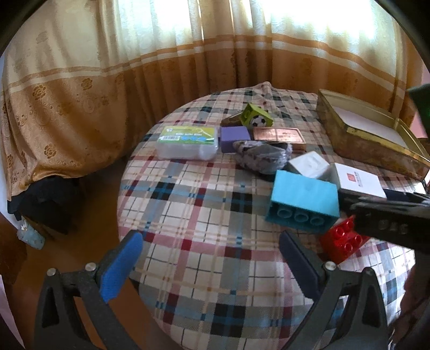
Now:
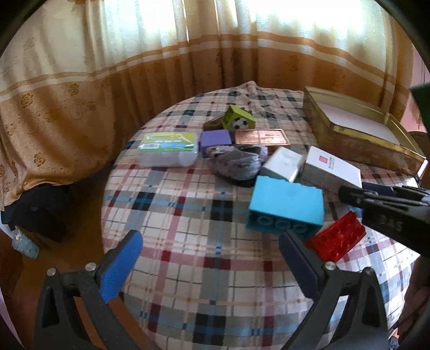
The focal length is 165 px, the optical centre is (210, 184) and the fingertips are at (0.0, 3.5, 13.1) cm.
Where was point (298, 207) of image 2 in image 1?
[315, 201]
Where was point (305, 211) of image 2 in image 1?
[322, 204]
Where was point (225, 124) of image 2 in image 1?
[243, 121]
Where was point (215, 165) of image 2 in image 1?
[243, 159]
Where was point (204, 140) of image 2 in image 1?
[224, 135]
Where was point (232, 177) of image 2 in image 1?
[259, 171]
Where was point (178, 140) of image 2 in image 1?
[198, 134]
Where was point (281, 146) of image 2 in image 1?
[298, 144]
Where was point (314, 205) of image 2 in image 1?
[330, 198]
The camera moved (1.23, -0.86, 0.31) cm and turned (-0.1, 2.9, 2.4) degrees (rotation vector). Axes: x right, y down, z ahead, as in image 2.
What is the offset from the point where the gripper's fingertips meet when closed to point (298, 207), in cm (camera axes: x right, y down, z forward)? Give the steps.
In image 1: (315, 201)
Lens distortion: too large to triangulate
Depth by eye ≈ 11.6 cm
Right of the camera ≈ 6.9 cm
Down from the camera ≈ 1.9 cm
From the fingertips = (right, down, depth) - fingertips = (6.9, 1.9, 11.6) - (0.0, 3.5, 13.1) = (6.9, -1.6, -1.5) cm
Would closing now pinch that exact spot? no
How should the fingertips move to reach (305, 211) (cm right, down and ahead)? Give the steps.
In image 1: (322, 204)
Lens distortion: too large to triangulate
Depth by eye ≈ 11.2 cm
Right of the camera ≈ 7.4 cm
Down from the camera ≈ 2.1 cm
From the fingertips = (right, down, depth) - fingertips = (7.4, 2.1, 11.2) - (0.0, 3.5, 13.1) = (7.4, -1.4, -1.9) cm
Would closing now pinch that exact spot? no
